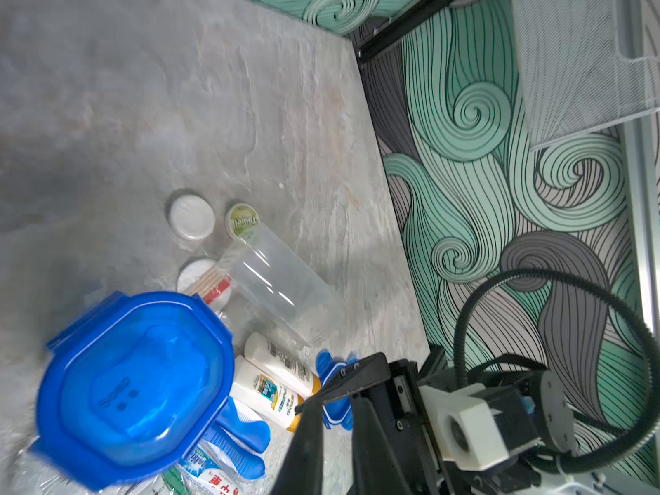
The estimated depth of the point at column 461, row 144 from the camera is 606 millimeters.
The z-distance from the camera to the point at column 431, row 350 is 733 millimeters.
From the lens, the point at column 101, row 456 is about 132 millimeters away.
